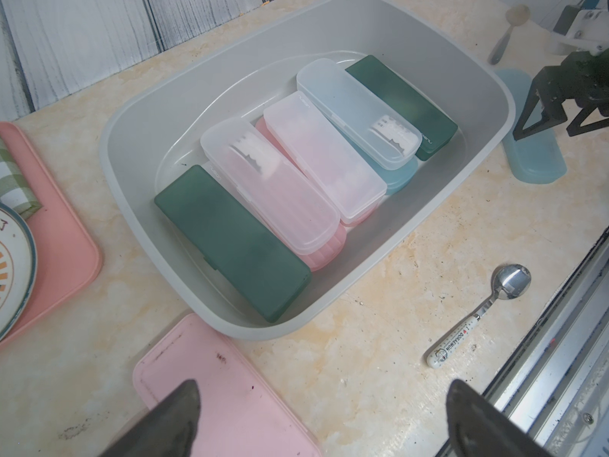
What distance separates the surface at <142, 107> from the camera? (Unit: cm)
The camera is 31.5 cm from the surface at <142, 107>.
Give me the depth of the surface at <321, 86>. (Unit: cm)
That's 38.7 cm.
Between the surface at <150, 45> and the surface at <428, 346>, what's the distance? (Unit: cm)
I'd say 63.3 cm.
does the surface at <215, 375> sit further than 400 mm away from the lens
no
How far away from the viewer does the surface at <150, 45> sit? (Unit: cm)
Close to 47.9 cm.
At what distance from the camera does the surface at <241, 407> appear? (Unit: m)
0.247 m, roughly.
